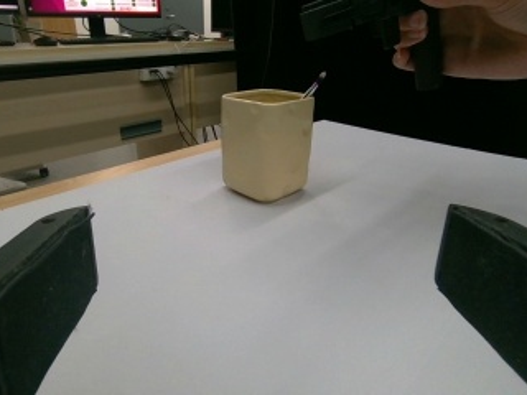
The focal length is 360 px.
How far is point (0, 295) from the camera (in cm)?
6.0
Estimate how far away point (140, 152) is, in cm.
173.8
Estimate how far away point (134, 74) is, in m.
1.518
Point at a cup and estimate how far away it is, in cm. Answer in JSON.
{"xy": [265, 114], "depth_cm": 35.4}
